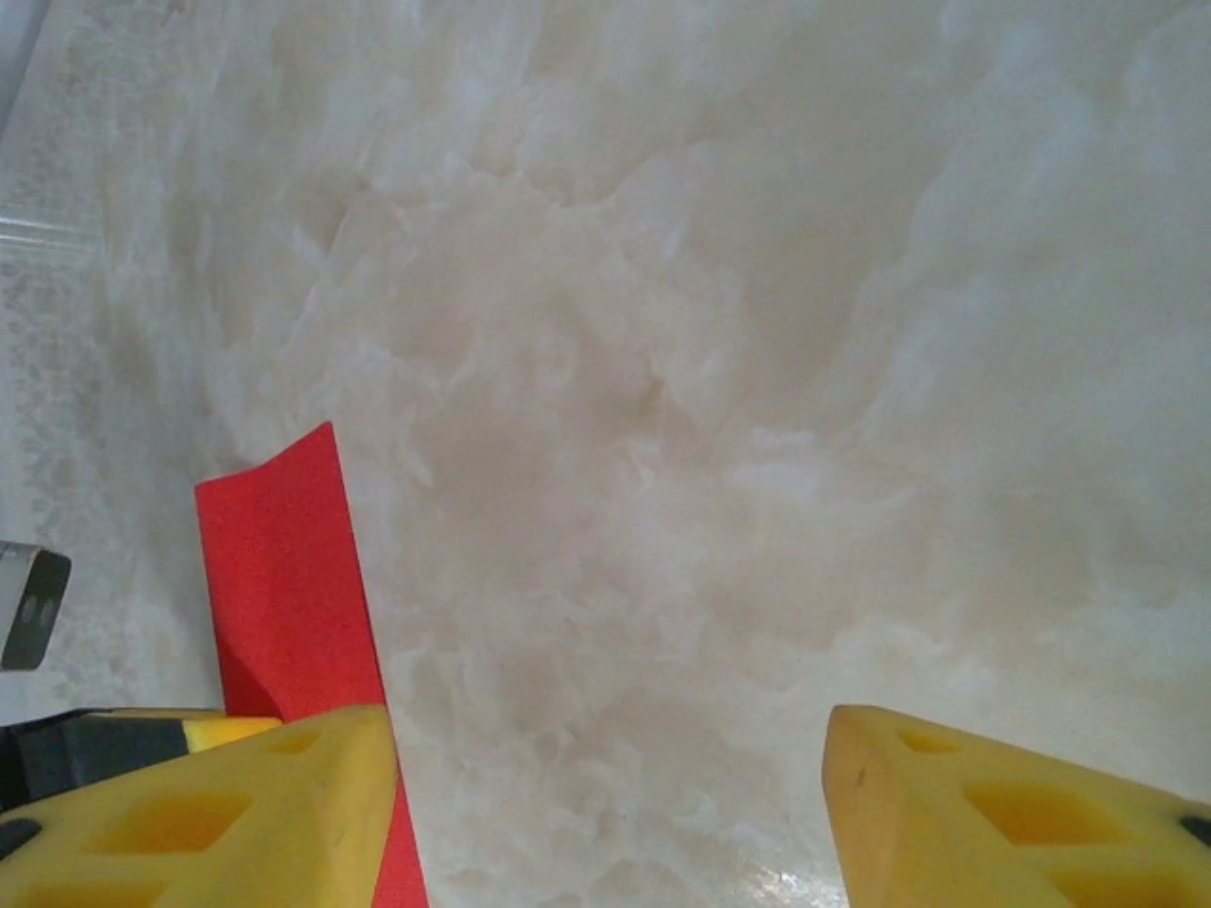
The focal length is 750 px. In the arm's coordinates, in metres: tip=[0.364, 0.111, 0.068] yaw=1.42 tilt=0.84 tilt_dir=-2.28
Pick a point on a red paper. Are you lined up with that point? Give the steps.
Red paper: pixel (279, 547)
Where the gripper would land if it went straight down: (825, 645)
Error right in the picture ≈ -0.219 m
Error up in the picture ≈ -0.005 m (measured in the arm's xy plane; from this camera angle, the point appears above the landing spot)
Picture right, in the arm's axes = (cos(yaw), sin(yaw)) = (cos(1.42), sin(1.42)) = (0.150, 0.989)
Picture up, in the arm's axes = (-sin(yaw), cos(yaw)) = (-0.989, 0.150)
Move = error right · picture right + error up · picture up = -0.219 · (0.150, 0.989) + (-0.005) · (-0.989, 0.150) = (-0.028, -0.217) m
Goal = tip + move = (0.364, 0.111) + (-0.028, -0.217) = (0.336, -0.106) m
Distance to move = √((-0.028)² + (-0.217)²) = 0.219 m
Lined up (within 0.02 m)? 0.219 ≥ 0.02, so no
